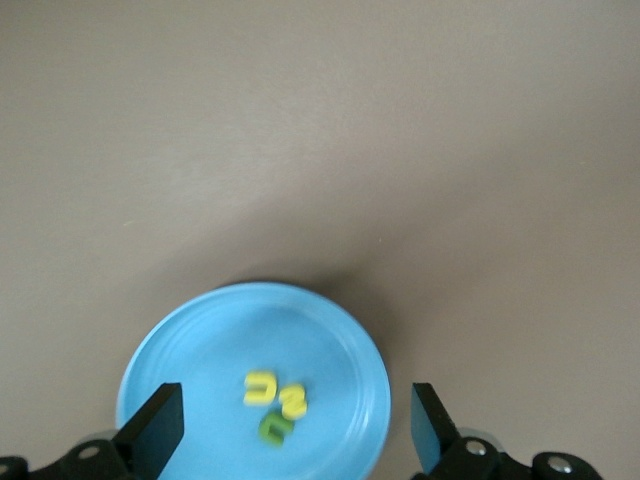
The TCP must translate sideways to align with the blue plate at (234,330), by 0.057 m to the left.
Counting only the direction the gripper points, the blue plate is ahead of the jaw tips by 0.126 m.
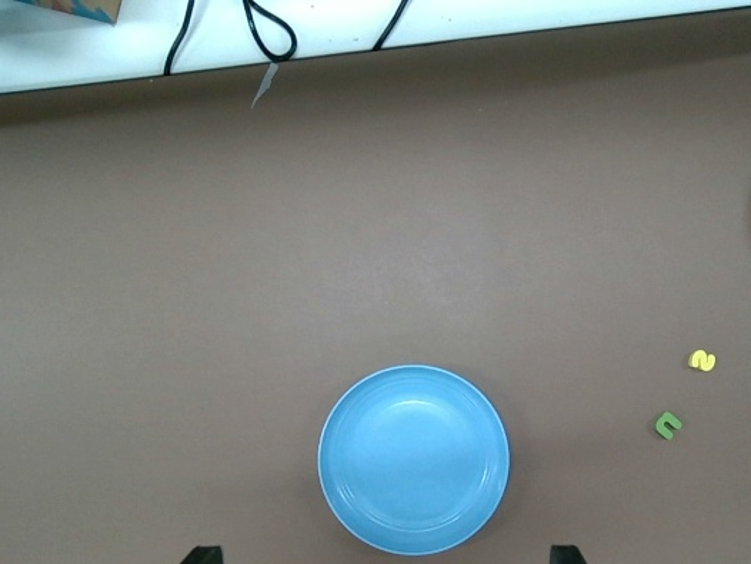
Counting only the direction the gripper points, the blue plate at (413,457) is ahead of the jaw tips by 0.418 m.
